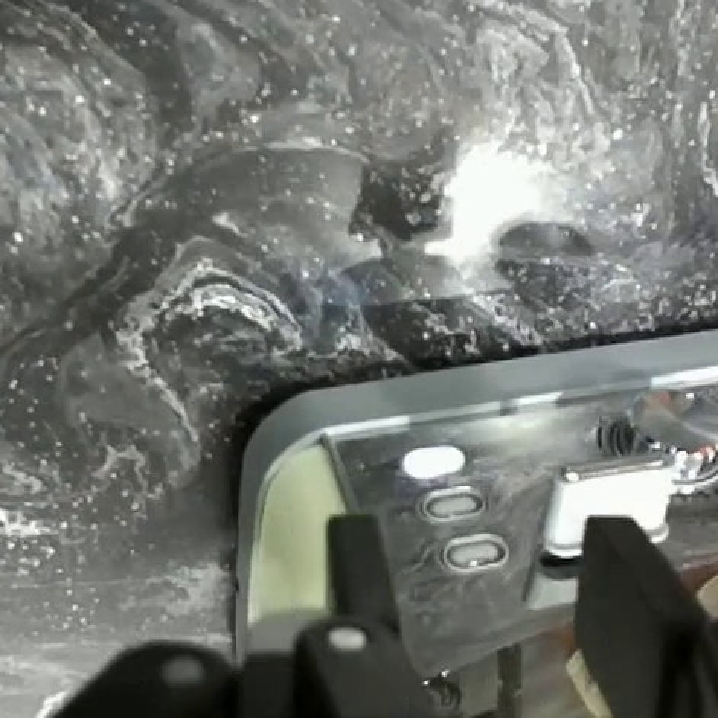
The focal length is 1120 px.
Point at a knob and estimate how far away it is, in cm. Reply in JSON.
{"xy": [677, 421], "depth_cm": 29.2}
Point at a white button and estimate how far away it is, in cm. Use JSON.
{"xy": [433, 462], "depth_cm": 29.8}
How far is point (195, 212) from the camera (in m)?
0.285
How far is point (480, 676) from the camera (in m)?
0.257
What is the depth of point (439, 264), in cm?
31.1
